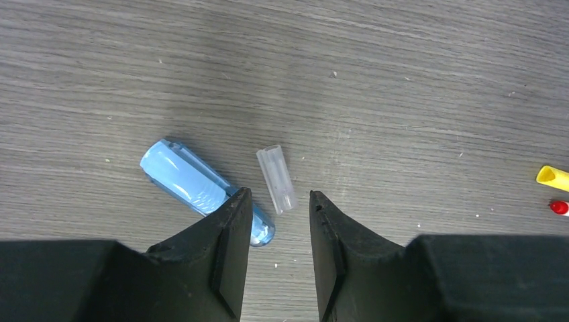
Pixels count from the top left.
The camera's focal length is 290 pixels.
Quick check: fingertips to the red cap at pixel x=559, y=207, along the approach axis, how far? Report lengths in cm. Approx. 2.5 centimetres.
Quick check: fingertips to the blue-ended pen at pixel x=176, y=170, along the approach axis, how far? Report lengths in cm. Approx. 1.6 centimetres.
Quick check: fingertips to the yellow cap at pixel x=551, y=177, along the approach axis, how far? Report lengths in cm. Approx. 3.6 centimetres.
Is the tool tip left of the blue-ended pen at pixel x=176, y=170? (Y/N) N
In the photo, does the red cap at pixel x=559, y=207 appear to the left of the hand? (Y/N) N
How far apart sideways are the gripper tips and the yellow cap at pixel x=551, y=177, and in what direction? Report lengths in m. Should be 0.186 metres to the right.
